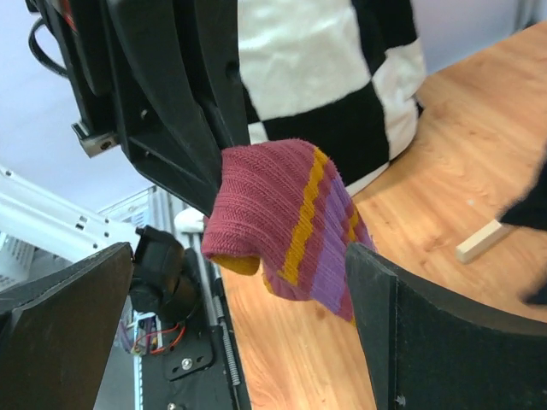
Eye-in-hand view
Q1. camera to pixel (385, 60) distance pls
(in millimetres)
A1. About 490 mm.

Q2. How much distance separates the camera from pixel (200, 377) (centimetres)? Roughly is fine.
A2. The camera is 46 cm from pixel (200, 377).

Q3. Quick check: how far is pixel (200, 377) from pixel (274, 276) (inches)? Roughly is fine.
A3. Estimated: 14 in.

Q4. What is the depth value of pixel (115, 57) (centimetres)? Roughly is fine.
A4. Approximately 14 cm.

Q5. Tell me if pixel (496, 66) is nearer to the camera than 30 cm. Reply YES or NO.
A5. NO.

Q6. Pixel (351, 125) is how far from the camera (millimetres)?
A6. 481 mm, roughly.

